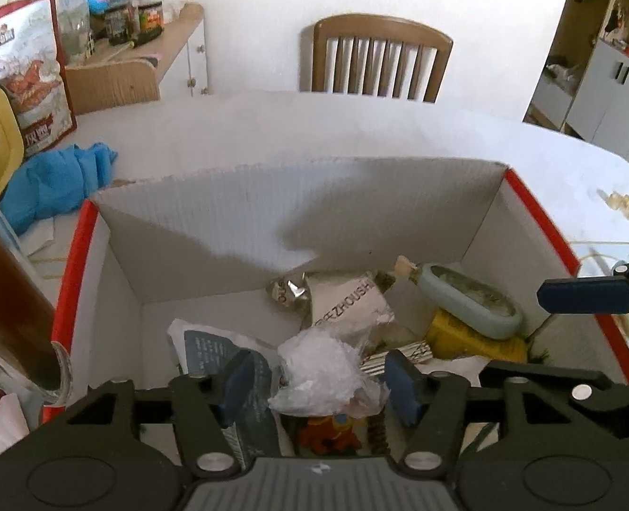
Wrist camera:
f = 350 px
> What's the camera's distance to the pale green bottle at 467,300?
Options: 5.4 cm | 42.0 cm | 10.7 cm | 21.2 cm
21.2 cm
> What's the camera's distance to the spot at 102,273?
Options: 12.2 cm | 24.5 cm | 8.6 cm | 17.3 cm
17.3 cm
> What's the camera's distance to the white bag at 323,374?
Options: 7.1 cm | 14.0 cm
14.0 cm
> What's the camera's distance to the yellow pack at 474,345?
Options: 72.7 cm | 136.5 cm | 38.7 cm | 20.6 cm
20.6 cm
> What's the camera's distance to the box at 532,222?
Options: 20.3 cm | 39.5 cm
20.3 cm
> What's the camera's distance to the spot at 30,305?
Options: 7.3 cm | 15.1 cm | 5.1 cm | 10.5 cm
15.1 cm
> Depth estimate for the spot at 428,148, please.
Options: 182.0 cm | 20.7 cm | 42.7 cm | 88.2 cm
42.7 cm
